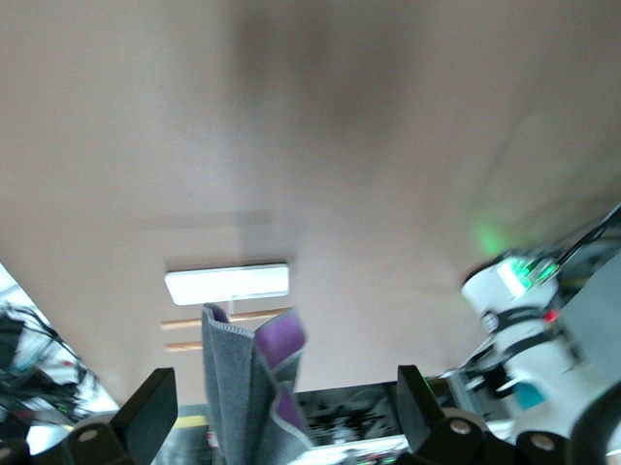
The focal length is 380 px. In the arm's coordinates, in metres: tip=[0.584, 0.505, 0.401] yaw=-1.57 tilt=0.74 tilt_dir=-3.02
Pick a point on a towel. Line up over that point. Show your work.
Towel: at (238, 387)
Going straight down, the gripper lands at: (260, 24)
Offset right in the image: about -0.030 m
Offset up in the image: about -0.055 m
Image right, in the arm's axes = (cos(yaw), sin(yaw)) = (cos(-1.57), sin(-1.57)) = (0.001, -1.000)
Image up, in the arm's axes = (-sin(yaw), cos(yaw)) = (1.000, 0.001)
Move = offset right * image right + offset up * image up = -0.030 * (0.001, -1.000) + (-0.055) * (1.000, 0.001) = (-0.055, 0.030) m
Target = tip + move = (0.584, 0.505) + (-0.055, 0.030) = (0.529, 0.535) m
Distance to move = sqrt((-0.055)^2 + 0.030^2) = 0.063 m
Lined up before the move (within 0.02 m)? 0.063 >= 0.02, so no
